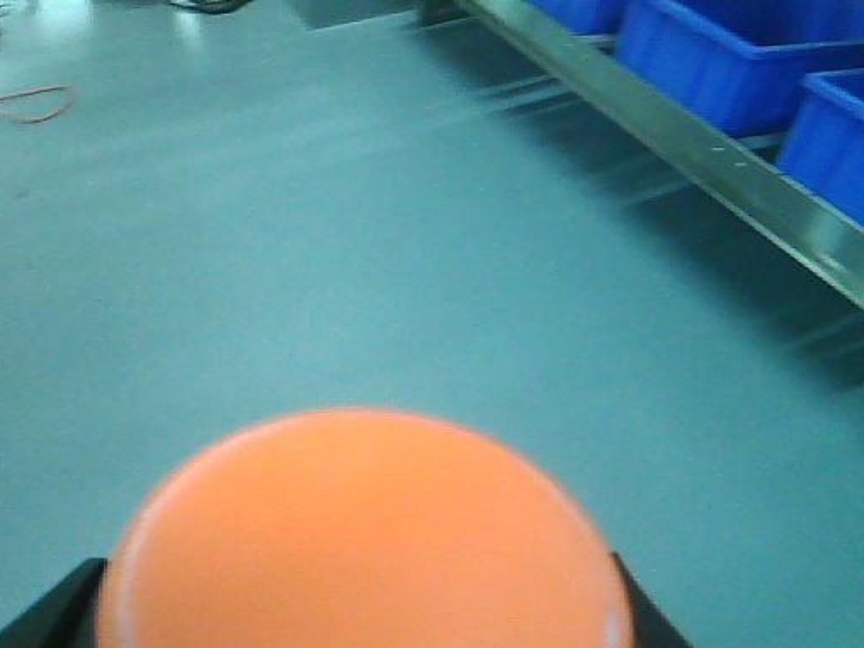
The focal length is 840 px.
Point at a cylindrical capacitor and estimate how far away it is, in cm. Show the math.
Location: (364, 613)
Opposite edges: (97, 611), (630, 611)
Size in the image = 630 - 97 = 533 px
Real size ~ 5.3 cm
Distance from the camera = focal length * real size / size in the image = 840 * 5.3 / 533 = 8.4 cm
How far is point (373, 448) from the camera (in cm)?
10.0
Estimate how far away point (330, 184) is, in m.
2.12
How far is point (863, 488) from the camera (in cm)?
129.3
